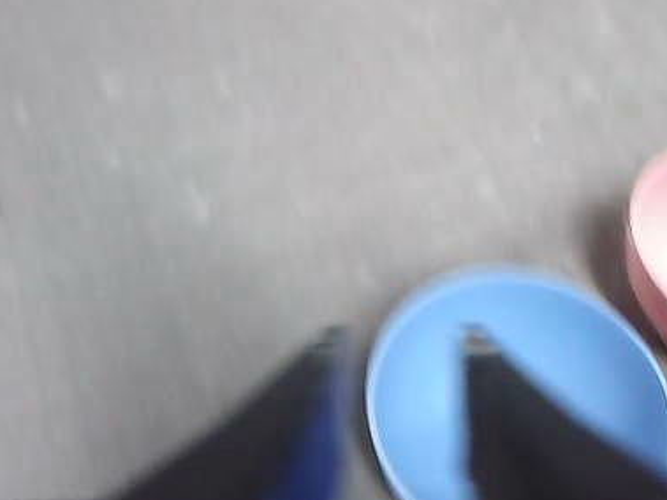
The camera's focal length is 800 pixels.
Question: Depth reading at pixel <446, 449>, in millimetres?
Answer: approx. 441 millimetres

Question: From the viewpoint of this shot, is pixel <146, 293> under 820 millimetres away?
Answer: yes

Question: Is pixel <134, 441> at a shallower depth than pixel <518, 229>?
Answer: yes

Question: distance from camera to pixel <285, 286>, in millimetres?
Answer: approx. 522 millimetres

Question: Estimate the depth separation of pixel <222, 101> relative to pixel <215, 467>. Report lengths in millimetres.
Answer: approx. 543 millimetres

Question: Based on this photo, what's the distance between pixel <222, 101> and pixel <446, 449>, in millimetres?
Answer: approx. 331 millimetres

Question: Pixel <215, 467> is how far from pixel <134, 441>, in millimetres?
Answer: approx. 392 millimetres

